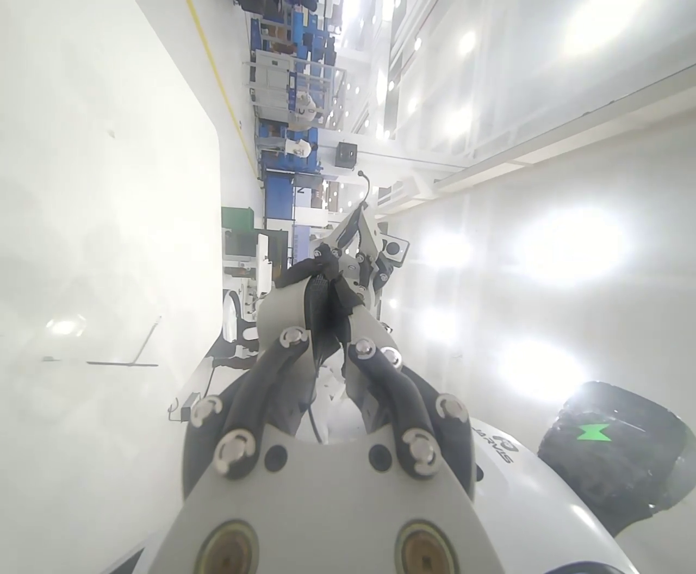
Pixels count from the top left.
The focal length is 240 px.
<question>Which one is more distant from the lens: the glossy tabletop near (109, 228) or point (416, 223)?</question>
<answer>It would be point (416, 223).</answer>
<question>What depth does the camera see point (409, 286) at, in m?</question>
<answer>Close to 5.262 m.</answer>
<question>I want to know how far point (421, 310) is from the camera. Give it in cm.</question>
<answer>494.4 cm, roughly.</answer>
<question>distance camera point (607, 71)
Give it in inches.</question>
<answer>Close to 105.6 in.</answer>
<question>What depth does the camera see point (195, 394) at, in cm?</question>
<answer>I'd say 236.5 cm.</answer>
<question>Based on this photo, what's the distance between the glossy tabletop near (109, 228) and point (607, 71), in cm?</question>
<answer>466.7 cm or so.</answer>
